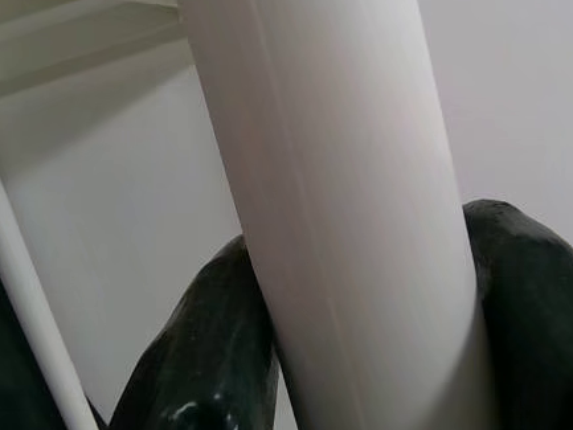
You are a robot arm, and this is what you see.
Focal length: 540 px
Q1. How far away from the viewer does pixel (x=417, y=195) sit? Say it as you would aloud.
A1. Seven centimetres

Q2. Would pixel (x=274, y=68) be more than 12 centimetres from the camera in this shot? Reply YES or NO.
A2. NO

Q3. Say the depth of pixel (x=406, y=304). Say it as you would aloud.
A3. Six centimetres

Q4. What's the camera depth reading for pixel (x=434, y=335)? Say it as you would aloud.
A4. Seven centimetres

Q5. camera to pixel (x=250, y=158) distance pls
Say it as you would aloud.
A5. Seven centimetres

